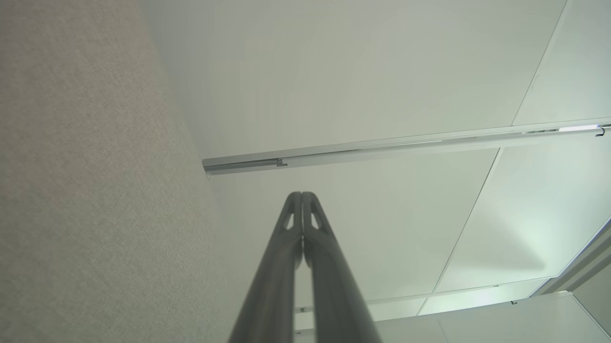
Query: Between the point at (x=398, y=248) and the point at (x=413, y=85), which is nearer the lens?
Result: the point at (x=413, y=85)
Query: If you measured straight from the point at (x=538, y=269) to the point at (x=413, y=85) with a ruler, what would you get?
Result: 1.479 m
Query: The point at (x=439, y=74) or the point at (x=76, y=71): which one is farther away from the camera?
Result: the point at (x=439, y=74)
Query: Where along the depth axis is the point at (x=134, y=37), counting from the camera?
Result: 0.252 m
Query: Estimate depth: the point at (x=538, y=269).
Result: 1.299 m
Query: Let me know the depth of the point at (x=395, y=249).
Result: 1.065 m
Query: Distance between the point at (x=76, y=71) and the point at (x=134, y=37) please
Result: 0.115 m
